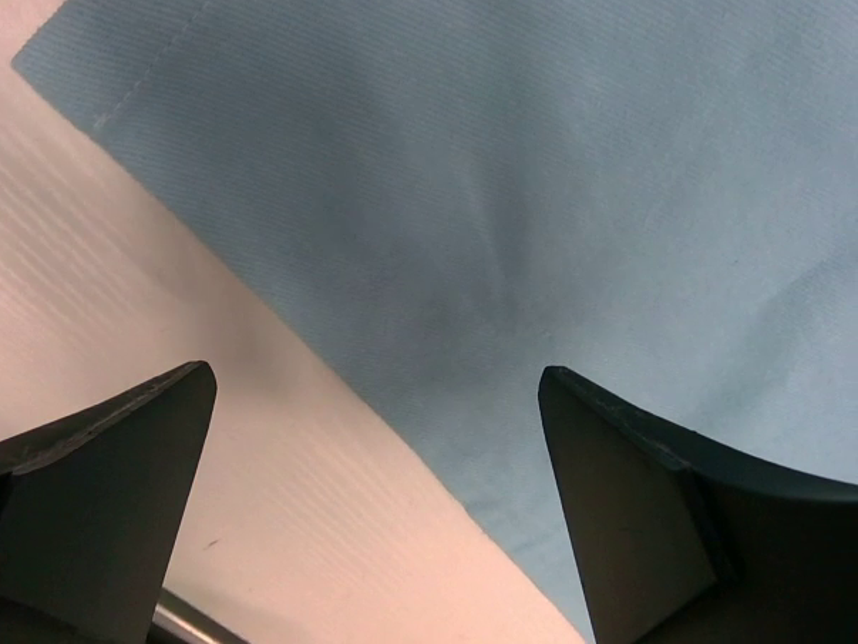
Is it a move to the right to line the TCP up with the fabric at pixel <483, 173>? Write 1 for yes and 0 for no. 1
How much distance separates the camera from the fabric at pixel <483, 173>? Write numbers in words. six inches
